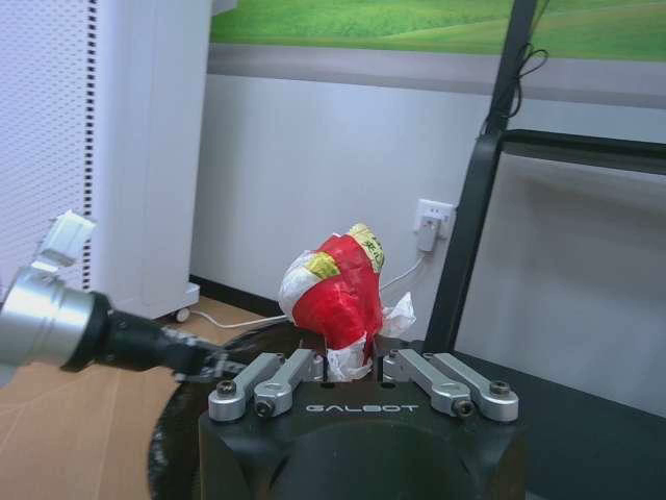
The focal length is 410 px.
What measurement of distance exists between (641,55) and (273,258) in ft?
3.207

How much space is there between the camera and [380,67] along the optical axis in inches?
39.69

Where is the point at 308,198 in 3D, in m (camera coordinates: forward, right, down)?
(1.140, -0.054, -0.154)

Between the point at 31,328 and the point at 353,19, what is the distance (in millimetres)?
1005

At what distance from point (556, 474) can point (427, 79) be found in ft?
2.753

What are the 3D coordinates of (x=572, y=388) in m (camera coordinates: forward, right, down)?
(0.910, 0.551, 0.302)

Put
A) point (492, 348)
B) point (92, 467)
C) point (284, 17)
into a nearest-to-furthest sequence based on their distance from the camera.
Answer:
point (92, 467)
point (492, 348)
point (284, 17)

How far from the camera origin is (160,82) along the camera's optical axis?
84.9 centimetres

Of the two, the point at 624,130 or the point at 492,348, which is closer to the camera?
the point at 624,130

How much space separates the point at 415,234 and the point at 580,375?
497 millimetres

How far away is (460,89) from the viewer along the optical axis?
0.944 metres

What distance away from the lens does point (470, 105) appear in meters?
0.941

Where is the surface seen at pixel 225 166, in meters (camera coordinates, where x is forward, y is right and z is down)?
(1.236, -0.311, -0.265)

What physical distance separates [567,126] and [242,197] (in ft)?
2.807

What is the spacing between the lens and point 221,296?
1.305m

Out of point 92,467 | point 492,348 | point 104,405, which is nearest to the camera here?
point 92,467

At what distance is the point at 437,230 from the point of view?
987 millimetres

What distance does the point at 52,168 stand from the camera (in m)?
0.806

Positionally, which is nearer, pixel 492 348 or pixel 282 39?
pixel 492 348

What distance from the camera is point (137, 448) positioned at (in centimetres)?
66.0

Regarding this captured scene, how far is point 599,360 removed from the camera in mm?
913

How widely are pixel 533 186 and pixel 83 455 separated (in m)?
1.003

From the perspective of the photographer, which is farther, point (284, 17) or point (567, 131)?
point (284, 17)
